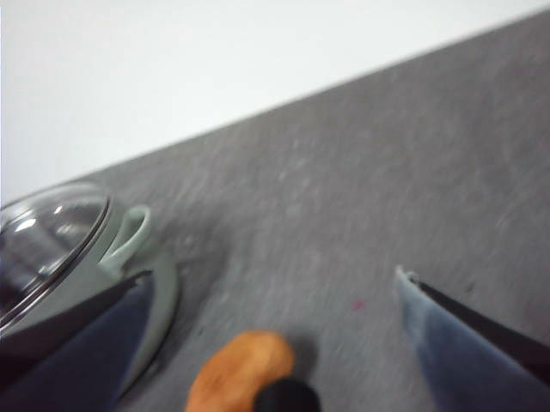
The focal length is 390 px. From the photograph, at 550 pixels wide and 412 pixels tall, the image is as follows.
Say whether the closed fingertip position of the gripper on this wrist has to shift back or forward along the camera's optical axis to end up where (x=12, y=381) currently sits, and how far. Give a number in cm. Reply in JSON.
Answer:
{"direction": "back", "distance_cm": 6.6}

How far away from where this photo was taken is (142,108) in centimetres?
80.0

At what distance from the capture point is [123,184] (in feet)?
2.588

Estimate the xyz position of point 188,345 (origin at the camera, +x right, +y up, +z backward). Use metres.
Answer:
(-0.091, -0.138, -0.380)

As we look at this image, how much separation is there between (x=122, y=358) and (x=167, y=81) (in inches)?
28.88

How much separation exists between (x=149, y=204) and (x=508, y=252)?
540 mm

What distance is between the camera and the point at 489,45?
2.017 feet

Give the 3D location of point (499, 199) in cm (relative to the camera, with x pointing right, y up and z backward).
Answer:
(20.3, 0.5, -36.4)

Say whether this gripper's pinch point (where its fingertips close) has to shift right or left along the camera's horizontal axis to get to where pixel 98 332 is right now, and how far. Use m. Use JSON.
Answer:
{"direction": "left", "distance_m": 0.044}

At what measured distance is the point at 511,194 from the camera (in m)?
0.363

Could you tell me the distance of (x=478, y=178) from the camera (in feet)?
1.301

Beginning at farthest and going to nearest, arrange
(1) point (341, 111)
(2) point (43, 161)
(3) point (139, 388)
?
(2) point (43, 161) > (1) point (341, 111) > (3) point (139, 388)

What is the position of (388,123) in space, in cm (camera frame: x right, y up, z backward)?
(15.1, 11.7, -55.3)

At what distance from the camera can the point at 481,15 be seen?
63.4cm

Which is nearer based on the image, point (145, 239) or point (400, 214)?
point (145, 239)

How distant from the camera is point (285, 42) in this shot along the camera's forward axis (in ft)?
2.267

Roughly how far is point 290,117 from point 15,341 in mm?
666

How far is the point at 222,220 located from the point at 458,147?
31.0 cm

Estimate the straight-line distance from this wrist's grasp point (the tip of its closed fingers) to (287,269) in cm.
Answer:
27.5

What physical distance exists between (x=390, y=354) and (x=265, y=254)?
7.36 inches

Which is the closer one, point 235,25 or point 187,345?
point 187,345

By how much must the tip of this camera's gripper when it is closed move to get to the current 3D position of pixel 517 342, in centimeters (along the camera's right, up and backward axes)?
(5.3, -0.5, 4.6)

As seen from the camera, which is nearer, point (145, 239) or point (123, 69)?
point (145, 239)

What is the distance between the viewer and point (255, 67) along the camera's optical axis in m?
0.725

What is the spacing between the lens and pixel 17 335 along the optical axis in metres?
0.083

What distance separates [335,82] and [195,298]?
19.40 inches

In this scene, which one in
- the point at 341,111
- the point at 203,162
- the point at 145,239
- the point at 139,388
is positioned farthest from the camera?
the point at 203,162
